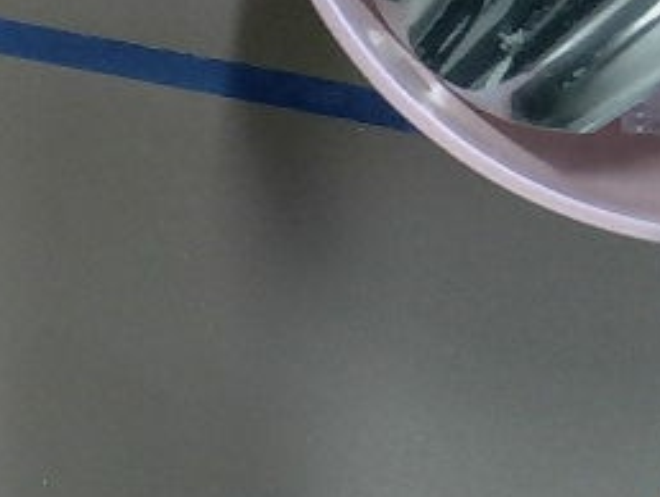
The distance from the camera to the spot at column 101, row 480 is three hundred forty-four millimetres.
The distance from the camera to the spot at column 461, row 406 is three hundred thirty-seven millimetres.
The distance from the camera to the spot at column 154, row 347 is three hundred forty millimetres.
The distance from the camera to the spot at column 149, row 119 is three hundred thirty-four millimetres.
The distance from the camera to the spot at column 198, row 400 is three hundred forty millimetres.
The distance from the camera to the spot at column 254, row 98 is three hundred thirty-two millimetres.
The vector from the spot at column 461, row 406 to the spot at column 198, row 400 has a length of seventy-five millimetres.
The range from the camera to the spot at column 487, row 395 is three hundred thirty-six millimetres.
